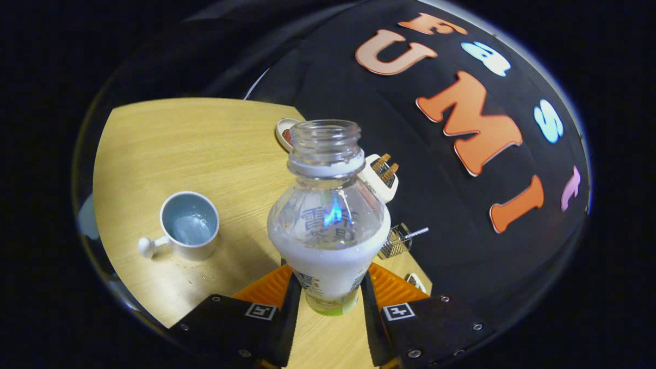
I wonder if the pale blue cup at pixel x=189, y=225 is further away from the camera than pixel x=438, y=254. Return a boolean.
False
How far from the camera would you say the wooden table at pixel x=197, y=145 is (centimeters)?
31.5
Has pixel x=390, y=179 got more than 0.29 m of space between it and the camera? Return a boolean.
True
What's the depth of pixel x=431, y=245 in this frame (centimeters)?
59.3
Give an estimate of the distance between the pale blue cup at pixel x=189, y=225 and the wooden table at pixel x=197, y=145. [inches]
8.7
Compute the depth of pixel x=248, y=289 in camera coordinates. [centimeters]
8.8
